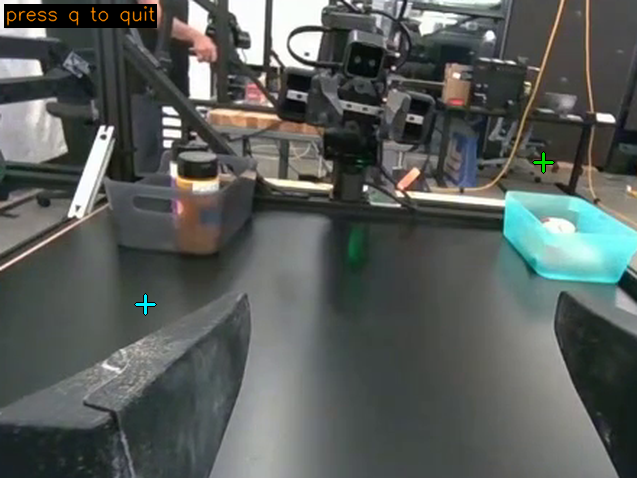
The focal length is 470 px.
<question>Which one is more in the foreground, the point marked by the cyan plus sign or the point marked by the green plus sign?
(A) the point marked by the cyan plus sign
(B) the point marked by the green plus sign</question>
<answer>(A) the point marked by the cyan plus sign</answer>
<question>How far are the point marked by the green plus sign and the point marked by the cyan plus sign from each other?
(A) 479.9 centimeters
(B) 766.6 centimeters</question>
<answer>(A) 479.9 centimeters</answer>
